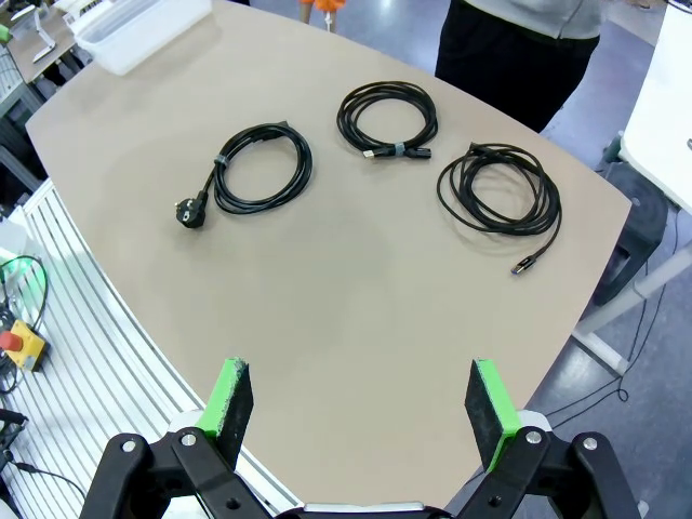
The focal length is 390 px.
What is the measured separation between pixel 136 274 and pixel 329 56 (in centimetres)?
50.2

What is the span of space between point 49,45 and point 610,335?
9.133 ft

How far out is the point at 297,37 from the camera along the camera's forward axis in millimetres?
688

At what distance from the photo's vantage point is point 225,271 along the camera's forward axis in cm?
49.1

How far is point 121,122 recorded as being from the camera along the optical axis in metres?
0.643

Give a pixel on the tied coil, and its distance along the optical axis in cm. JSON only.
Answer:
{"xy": [386, 117], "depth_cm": 57.3}

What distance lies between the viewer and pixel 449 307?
1.466 feet

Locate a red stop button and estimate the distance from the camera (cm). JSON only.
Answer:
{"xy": [16, 343], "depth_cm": 55.8}

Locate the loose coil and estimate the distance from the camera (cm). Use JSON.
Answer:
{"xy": [500, 193], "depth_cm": 50.3}

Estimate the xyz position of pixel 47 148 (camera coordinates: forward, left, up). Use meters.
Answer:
(0.657, 0.665, 0.270)

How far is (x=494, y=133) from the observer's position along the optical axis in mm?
546

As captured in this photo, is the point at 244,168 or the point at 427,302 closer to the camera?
the point at 427,302

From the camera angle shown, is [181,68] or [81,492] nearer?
[81,492]

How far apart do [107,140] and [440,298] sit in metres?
0.666

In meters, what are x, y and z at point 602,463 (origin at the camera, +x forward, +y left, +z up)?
(0.082, -0.071, -0.053)

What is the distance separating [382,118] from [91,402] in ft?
2.323

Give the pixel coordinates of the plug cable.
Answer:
(256, 165)

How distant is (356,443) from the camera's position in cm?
39.6

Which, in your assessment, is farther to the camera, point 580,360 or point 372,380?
point 580,360

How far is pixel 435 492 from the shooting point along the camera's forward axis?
0.366m

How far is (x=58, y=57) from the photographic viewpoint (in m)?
1.229
